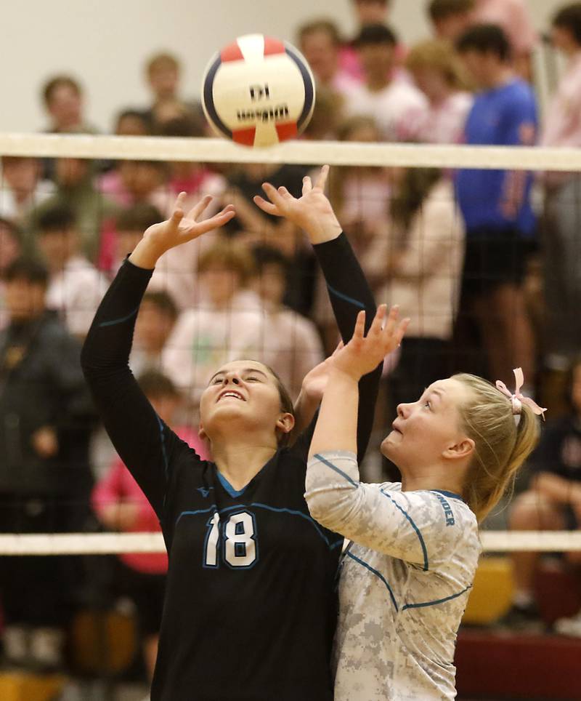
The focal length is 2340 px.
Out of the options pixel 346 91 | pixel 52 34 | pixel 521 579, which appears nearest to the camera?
pixel 521 579

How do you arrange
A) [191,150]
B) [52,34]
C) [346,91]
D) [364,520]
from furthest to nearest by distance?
[52,34], [346,91], [191,150], [364,520]

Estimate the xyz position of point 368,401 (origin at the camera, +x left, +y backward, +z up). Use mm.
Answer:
(-197, -5902, -127)

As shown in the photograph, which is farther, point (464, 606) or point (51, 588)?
point (51, 588)

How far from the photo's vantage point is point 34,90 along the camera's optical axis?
1959cm

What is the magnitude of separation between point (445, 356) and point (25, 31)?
8799 mm

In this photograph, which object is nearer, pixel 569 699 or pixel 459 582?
pixel 459 582

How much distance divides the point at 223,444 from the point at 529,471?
5.77m

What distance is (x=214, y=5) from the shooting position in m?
20.6

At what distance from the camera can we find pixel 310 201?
19.4ft

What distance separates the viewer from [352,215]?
11820 millimetres

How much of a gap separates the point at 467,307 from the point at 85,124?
16.9ft

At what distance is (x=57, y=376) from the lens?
11.6 m

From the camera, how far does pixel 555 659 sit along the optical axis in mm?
10594

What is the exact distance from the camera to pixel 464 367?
11.9 metres

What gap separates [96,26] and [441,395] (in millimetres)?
14464

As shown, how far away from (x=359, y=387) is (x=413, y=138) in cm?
732

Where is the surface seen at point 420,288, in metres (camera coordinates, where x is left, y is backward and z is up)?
(-0.65, -11.73, 0.31)

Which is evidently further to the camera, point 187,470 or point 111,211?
point 111,211

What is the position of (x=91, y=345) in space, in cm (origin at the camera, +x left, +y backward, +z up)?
(51, -599, 1)

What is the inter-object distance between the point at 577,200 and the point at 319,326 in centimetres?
154

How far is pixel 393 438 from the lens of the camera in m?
5.76

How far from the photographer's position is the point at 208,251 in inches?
455
